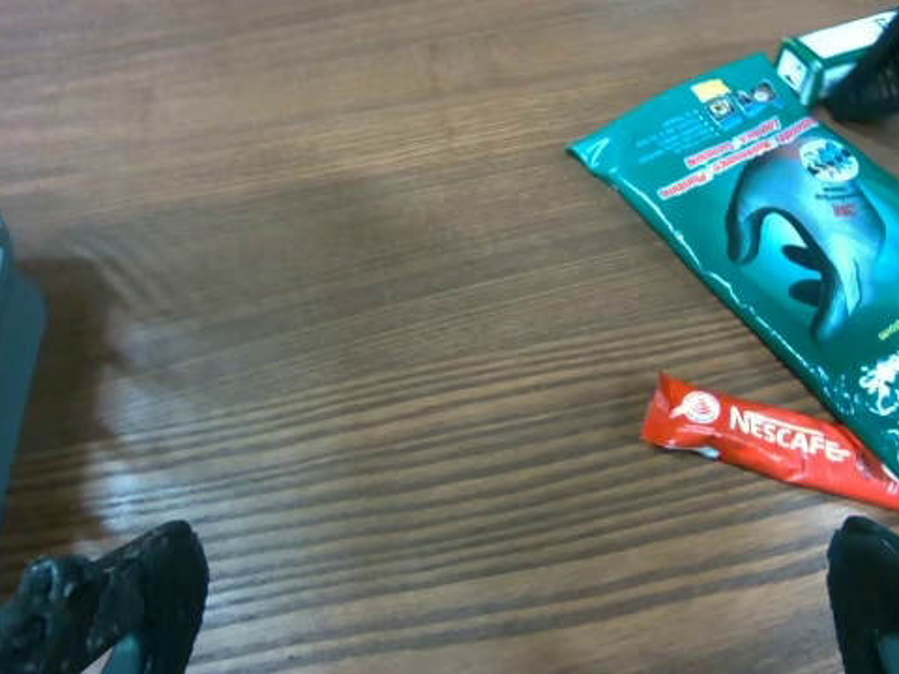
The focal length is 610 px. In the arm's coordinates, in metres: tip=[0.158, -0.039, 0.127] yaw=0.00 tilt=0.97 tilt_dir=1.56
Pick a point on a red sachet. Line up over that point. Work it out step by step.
Red sachet: at (763, 439)
Going straight down, the gripper lands at: (508, 623)
Offset right in the image: about 0.101 m
Offset up in the image: about 0.068 m
Image right, in the arm's axes = (cos(yaw), sin(yaw)) = (cos(0.00), sin(0.00)) = (1.000, 0.000)
Image up, in the arm's axes = (-sin(yaw), cos(yaw)) = (0.000, 1.000)
Move = offset right * image right + offset up * image up = 0.101 * (1.000, 0.000) + 0.068 * (0.000, 1.000) = (0.101, 0.068) m
Target = tip + move = (0.158, -0.039) + (0.101, 0.068) = (0.259, 0.029) m
Distance to move = sqrt(0.101^2 + 0.068^2) = 0.122 m
Lined up before moving (within 0.02 m)? 0.122 >= 0.02, so no
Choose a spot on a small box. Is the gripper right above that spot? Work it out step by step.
Small box: at (821, 55)
Going straight down, the gripper lands at: (508, 623)
Offset right in the image: about 0.166 m
Offset up in the image: about 0.284 m
Image right, in the arm's axes = (cos(yaw), sin(yaw)) = (cos(0.00), sin(0.00)) = (1.000, 0.000)
Image up, in the arm's axes = (-sin(yaw), cos(yaw)) = (0.000, 1.000)
Move = offset right * image right + offset up * image up = 0.166 * (1.000, 0.000) + 0.284 * (0.000, 1.000) = (0.166, 0.284) m
Target = tip + move = (0.158, -0.039) + (0.166, 0.284) = (0.324, 0.245) m
Distance to move = sqrt(0.166^2 + 0.284^2) = 0.329 m
Lined up (within 0.02 m)? 0.329 >= 0.02, so no
